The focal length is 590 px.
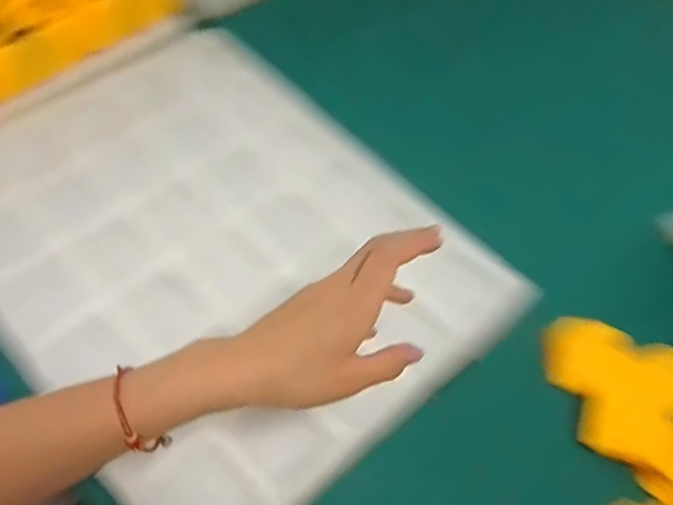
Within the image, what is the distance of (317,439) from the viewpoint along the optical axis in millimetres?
402

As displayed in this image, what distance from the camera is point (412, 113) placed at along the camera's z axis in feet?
2.198

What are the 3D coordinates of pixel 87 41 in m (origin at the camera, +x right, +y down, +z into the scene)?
(-0.247, -0.208, 0.576)

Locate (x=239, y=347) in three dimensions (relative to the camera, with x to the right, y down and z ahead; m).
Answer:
(-0.056, 0.055, 0.328)

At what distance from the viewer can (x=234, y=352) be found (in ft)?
1.068

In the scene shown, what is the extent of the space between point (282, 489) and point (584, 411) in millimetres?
248

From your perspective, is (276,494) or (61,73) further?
(61,73)

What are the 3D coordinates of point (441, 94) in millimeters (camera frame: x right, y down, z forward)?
(109, -169, 687)

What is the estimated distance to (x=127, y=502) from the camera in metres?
0.354

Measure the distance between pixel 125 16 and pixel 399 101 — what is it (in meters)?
0.299

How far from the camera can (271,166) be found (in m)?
0.564

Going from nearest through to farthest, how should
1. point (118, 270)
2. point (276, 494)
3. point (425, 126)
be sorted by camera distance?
point (276, 494) < point (118, 270) < point (425, 126)

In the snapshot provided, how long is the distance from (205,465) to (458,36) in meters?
0.554

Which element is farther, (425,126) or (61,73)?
(425,126)

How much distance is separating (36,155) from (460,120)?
1.444 feet

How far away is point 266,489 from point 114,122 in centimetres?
36.8

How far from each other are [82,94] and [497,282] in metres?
0.422

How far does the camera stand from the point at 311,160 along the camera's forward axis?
0.581m

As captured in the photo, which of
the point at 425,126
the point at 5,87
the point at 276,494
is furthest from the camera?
the point at 425,126

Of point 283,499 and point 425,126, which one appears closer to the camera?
point 283,499

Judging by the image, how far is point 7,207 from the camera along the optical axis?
0.483 meters

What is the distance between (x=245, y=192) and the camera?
21.28 inches

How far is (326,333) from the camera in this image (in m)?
0.329
